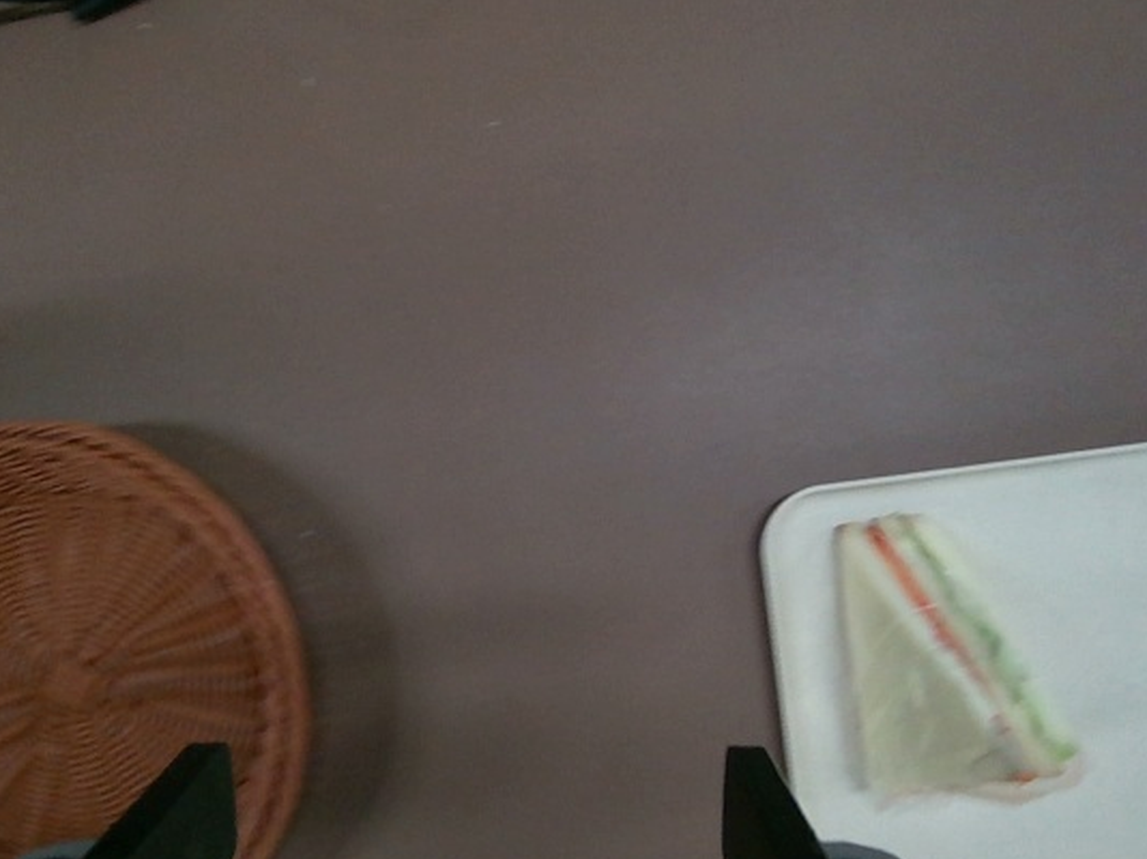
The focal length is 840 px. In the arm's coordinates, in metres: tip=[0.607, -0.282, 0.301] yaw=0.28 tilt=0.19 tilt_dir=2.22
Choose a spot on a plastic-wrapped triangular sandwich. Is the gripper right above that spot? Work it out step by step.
Plastic-wrapped triangular sandwich: pixel (954, 714)
Where the gripper would land: (561, 586)
Offset right in the image ≈ 0.211 m
Offset up in the image ≈ -0.071 m
Image right, in the arm's axes = (cos(yaw), sin(yaw)) = (cos(0.28), sin(0.28)) = (0.961, 0.276)
Image up, in the arm's axes = (-sin(yaw), cos(yaw)) = (-0.276, 0.961)
Move = offset right × image right + offset up × image up = 0.211 × (0.961, 0.276) + (-0.071) × (-0.276, 0.961) = (0.222, -0.010) m
Goal = tip + move = (0.607, -0.282) + (0.222, -0.010) = (0.829, -0.292) m
Distance to move = √(0.222² + (-0.010)²) = 0.222 m
Lined up (within 0.02 m)? 0.222 ≥ 0.02, so no
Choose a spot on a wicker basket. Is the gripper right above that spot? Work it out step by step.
Wicker basket: pixel (71, 615)
Where the gripper would land: (561, 586)
Offset right in the image ≈ -0.275 m
Offset up in the image ≈ -0.012 m
Image right, in the arm's axes = (cos(yaw), sin(yaw)) = (cos(0.28), sin(0.28)) = (0.961, 0.276)
Image up, in the arm's axes = (-sin(yaw), cos(yaw)) = (-0.276, 0.961)
Move = offset right × image right + offset up × image up = -0.275 × (0.961, 0.276) + (-0.012) × (-0.276, 0.961) = (-0.261, -0.087) m
Goal = tip + move = (0.607, -0.282) + (-0.261, -0.087) = (0.346, -0.369) m
Distance to move = √((-0.261)² + (-0.087)²) = 0.275 m
Lined up (within 0.02 m)? 0.275 ≥ 0.02, so no
